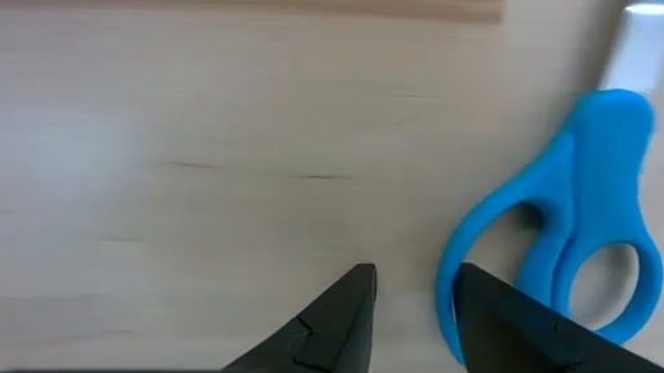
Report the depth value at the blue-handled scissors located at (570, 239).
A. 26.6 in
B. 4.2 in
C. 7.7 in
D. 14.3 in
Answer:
B. 4.2 in
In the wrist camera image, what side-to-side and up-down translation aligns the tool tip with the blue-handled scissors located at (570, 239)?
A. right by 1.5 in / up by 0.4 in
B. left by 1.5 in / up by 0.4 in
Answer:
A. right by 1.5 in / up by 0.4 in
